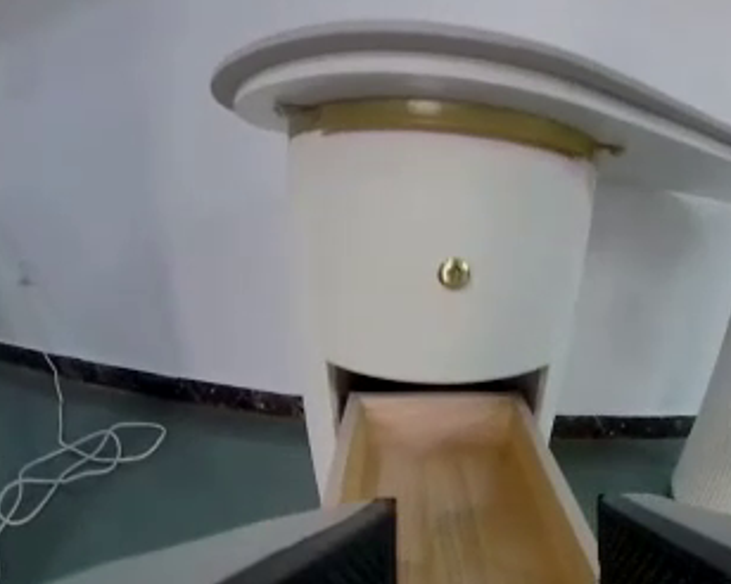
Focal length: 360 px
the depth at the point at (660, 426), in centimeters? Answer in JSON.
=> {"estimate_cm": 78.6}
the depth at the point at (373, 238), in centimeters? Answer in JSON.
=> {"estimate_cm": 32.4}
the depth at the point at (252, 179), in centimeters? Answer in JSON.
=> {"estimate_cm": 93.9}
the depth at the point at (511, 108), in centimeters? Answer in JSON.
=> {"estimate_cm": 26.6}
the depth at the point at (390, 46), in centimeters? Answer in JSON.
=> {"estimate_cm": 21.8}
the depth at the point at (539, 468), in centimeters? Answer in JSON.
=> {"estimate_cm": 32.1}
